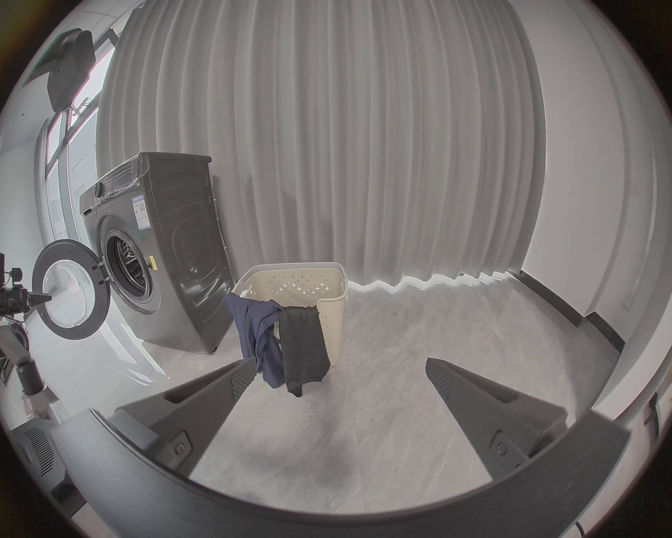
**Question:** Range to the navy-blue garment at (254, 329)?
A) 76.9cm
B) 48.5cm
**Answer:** B

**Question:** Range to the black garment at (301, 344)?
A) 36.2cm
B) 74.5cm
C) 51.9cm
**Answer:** C

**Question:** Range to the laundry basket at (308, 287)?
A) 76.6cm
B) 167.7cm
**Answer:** A

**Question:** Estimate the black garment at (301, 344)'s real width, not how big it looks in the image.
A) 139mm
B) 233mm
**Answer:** A

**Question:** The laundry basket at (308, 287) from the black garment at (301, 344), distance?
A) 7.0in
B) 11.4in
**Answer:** B

